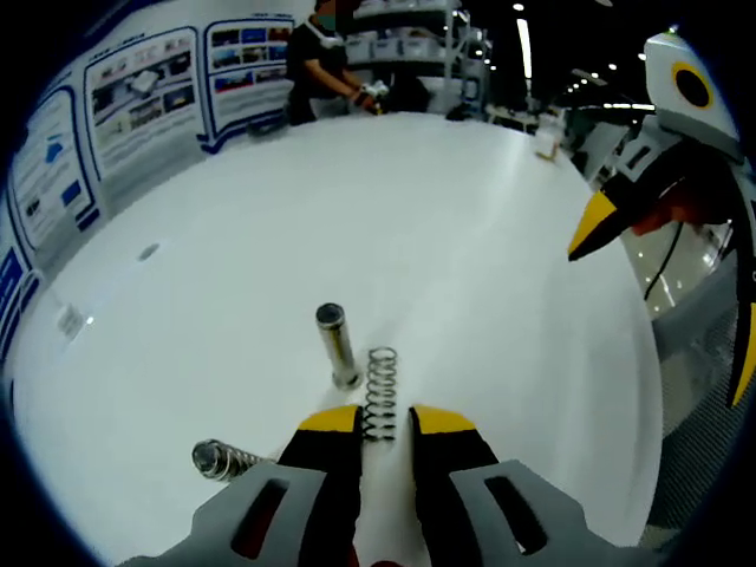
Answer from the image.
<question>Camera distance of the spring at (379, 414)? Write numbers in words.</question>
<answer>five inches</answer>
